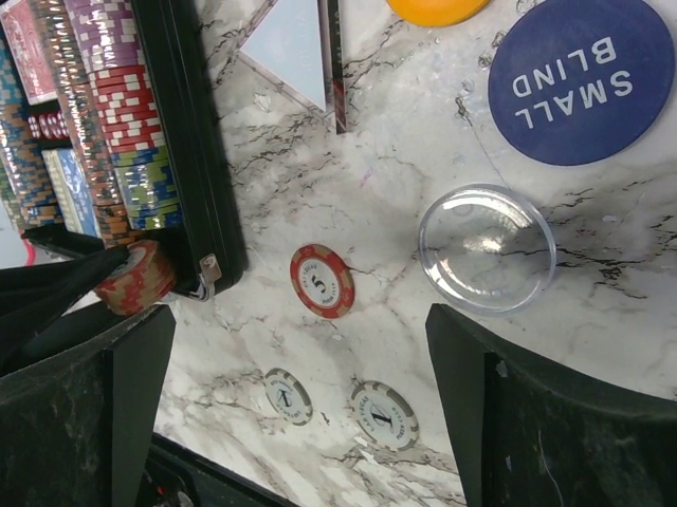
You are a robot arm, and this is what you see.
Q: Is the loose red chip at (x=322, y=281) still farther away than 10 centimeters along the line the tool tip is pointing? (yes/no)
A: no
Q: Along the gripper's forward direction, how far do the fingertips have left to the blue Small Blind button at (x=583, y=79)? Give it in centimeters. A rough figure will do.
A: 4 centimeters
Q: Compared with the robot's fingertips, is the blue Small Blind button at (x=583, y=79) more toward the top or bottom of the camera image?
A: top
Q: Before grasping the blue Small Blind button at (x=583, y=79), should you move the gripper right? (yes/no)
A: yes
